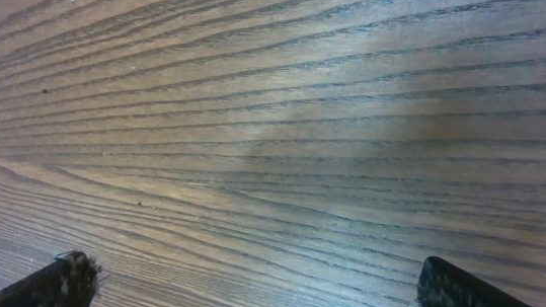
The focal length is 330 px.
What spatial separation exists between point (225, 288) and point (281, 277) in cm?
3.9

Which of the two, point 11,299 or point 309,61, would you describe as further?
point 309,61

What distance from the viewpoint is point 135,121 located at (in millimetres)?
189

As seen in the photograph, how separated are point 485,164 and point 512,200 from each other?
1.7 cm

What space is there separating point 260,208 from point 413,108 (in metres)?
0.088

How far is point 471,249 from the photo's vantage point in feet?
0.463

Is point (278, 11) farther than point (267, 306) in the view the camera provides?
No

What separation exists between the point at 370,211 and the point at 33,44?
0.744 feet

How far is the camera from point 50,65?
20.3 cm

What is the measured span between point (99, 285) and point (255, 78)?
0.646ft

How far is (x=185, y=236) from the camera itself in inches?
7.73

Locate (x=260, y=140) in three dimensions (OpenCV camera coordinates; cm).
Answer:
(-0.6, -0.7, 16.4)

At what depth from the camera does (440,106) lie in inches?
5.22

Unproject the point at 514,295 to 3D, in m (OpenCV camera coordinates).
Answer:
(0.100, 0.059, 0.139)

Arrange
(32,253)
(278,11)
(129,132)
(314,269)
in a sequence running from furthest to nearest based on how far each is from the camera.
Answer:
(32,253) → (129,132) → (314,269) → (278,11)

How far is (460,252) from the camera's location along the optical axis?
143mm

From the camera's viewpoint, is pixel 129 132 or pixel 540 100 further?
pixel 129 132

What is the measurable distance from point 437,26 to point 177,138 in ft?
0.440

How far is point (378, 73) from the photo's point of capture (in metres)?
0.138

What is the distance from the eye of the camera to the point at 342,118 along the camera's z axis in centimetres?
14.7

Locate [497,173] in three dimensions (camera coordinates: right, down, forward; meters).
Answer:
(0.088, 0.008, 0.131)

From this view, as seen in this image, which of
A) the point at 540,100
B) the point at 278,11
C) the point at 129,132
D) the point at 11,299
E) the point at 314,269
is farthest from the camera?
the point at 129,132

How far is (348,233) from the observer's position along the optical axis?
15.9 centimetres
